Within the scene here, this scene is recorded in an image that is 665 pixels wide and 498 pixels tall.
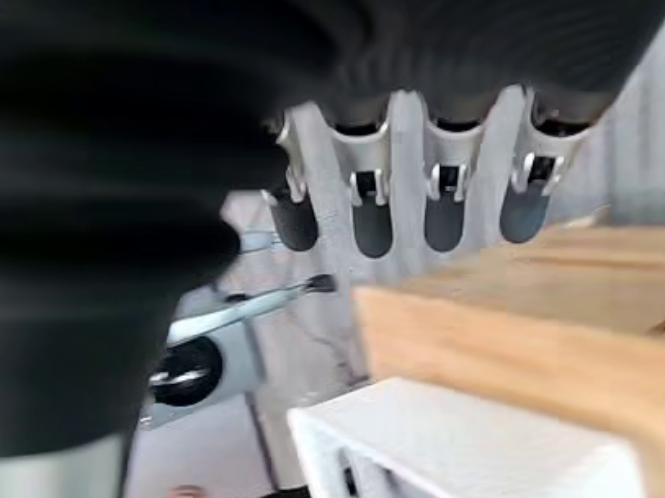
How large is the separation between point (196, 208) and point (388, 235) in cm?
11.5

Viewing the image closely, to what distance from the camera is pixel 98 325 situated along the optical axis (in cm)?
6.4

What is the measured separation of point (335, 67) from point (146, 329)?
0.042m

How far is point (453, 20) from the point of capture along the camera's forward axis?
0.071m

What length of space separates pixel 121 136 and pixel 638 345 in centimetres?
33.5

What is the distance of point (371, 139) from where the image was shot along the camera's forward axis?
138mm

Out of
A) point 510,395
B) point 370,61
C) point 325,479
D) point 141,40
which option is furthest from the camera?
point 325,479

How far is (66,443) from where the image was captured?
68mm

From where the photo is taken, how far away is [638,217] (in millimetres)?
691

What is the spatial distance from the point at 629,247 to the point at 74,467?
0.579 m

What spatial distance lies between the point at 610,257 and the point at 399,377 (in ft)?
0.827

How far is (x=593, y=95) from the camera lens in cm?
9.1

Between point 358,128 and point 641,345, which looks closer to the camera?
point 358,128

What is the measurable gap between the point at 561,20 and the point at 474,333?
0.392 meters

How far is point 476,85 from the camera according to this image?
83mm

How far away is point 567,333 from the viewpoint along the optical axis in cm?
35.0

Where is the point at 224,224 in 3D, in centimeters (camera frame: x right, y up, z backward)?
(-1.4, 0.3, -7.3)

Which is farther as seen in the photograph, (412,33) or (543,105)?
(543,105)

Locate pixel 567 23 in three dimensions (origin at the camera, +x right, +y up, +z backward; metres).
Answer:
(0.031, 0.030, -0.071)

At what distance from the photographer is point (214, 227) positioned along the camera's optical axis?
0.071 metres

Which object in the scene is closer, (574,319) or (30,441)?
(30,441)

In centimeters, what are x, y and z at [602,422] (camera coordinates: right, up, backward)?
(19.0, -12.1, -33.7)

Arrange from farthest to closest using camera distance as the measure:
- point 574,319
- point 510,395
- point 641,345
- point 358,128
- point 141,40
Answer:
point 510,395
point 574,319
point 641,345
point 358,128
point 141,40
